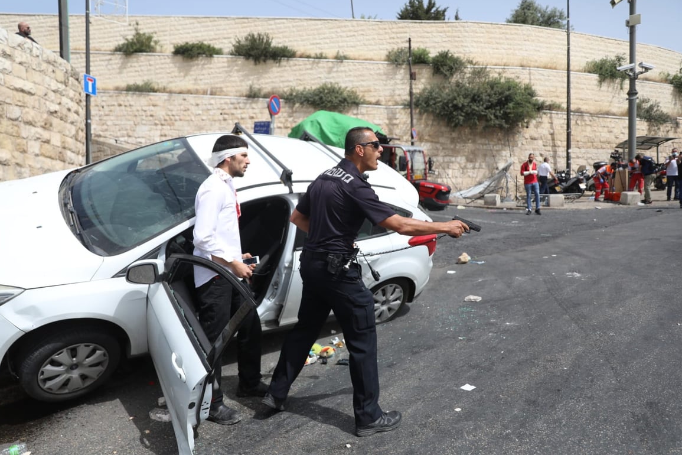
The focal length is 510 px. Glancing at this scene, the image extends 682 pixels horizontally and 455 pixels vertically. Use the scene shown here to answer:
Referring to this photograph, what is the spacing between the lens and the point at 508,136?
92.5 ft

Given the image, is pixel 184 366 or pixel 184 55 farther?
pixel 184 55

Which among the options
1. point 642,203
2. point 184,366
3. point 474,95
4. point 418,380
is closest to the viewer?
point 184,366

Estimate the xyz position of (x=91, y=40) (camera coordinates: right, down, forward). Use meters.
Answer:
(-14.53, -10.87, 29.46)

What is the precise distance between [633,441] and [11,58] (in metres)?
9.95

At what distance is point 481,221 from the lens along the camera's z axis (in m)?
13.2

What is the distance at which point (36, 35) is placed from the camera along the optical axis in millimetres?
30116

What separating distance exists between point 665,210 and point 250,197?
48.5ft

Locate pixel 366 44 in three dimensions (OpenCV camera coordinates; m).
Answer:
(1.57, -11.02, 30.57)

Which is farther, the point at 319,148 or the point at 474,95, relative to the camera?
the point at 474,95

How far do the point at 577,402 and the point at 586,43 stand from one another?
3336 cm

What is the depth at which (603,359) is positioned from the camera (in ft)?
13.9

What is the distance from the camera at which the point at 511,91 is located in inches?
1078

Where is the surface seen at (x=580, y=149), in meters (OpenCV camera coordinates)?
(13.86, -4.53, 29.36)

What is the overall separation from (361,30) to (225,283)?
30.0 meters

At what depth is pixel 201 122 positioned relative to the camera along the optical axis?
94.5 feet

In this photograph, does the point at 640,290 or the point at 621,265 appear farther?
the point at 621,265

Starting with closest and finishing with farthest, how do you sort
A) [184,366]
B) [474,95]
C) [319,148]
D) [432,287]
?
[184,366], [319,148], [432,287], [474,95]

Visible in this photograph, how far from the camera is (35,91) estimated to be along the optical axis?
916 centimetres

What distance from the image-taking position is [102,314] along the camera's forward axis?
11.0 feet

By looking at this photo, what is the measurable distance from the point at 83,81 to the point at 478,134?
22.0 meters

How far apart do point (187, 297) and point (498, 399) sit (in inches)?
90.0

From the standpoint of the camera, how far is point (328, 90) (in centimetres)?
2882
